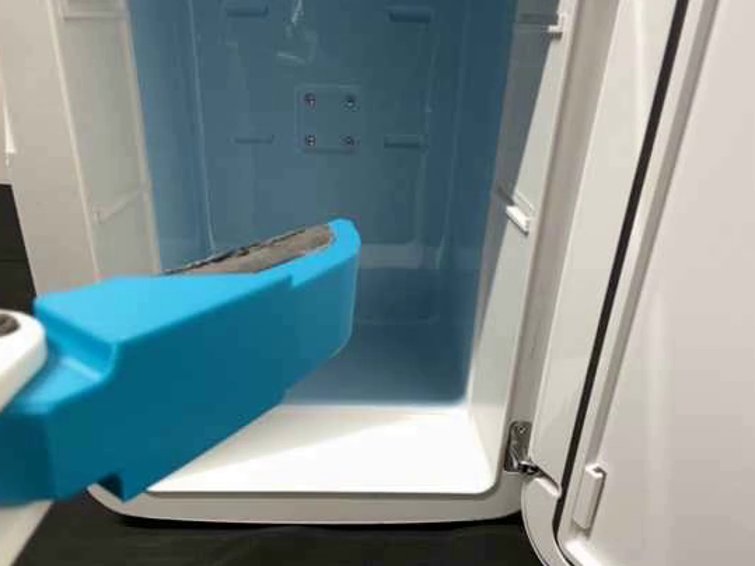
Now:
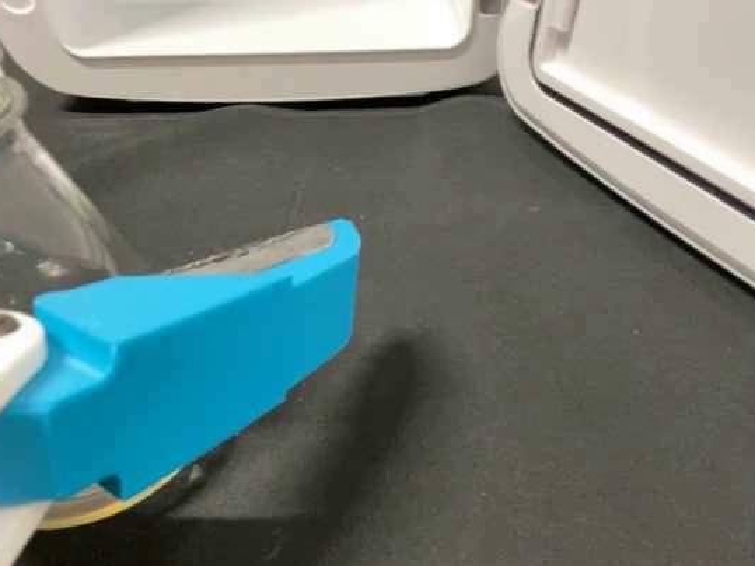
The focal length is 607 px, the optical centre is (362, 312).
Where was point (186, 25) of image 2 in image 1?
[241, 448]
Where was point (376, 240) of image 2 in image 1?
out of view
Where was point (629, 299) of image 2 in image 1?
out of view
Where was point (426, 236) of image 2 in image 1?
out of view
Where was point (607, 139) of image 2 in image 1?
out of view
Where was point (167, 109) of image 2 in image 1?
[215, 525]
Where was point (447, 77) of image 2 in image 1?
[474, 510]
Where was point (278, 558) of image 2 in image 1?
out of view
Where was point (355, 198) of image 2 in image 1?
out of view
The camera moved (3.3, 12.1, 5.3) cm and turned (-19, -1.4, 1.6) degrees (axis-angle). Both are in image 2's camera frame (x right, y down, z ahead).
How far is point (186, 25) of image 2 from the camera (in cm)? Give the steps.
In image 1: (241, 448)
Lens distortion: small
Corrected for the turn = (241, 448) rotated by (19, 1.4, -1.6) degrees = (260, 247)
Parallax in y = 247 - 25 = 222 px
Pixels from centre = 247 - 312 = -65 px
Depth = (focal length * move down - pixels from centre * move ahead) / parallax = (607 * 12.1 - (-65) * 5.3) / 222 = (7344.7 - (-344.5)) / 222 = 7689.2 / 222 = 34.6 cm
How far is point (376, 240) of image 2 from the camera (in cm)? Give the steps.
In image 1: out of view, so can't triangulate
Depth by eye: about 25.6 cm
